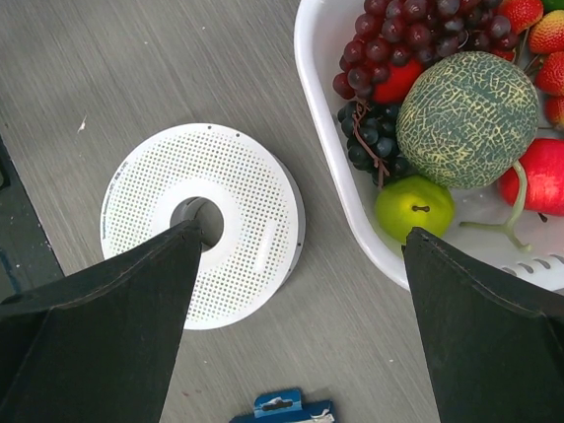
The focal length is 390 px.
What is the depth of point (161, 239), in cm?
12.1
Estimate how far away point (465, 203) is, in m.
0.410
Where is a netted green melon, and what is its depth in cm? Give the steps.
Pixel: (467, 119)
Edge pixels: (418, 168), (518, 68)
Apparent size = √((518 − 418)² + (168 − 68)²) = 141 px
Physical size ≈ 11.1 cm
Distance = focal length × physical size ÷ apparent size = 390 × 11.1 ÷ 141 = 30.7 cm
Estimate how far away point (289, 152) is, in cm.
43.6
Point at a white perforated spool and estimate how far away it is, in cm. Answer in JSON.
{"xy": [211, 162], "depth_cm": 37.4}
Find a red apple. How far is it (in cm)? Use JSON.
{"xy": [557, 166], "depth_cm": 33.2}
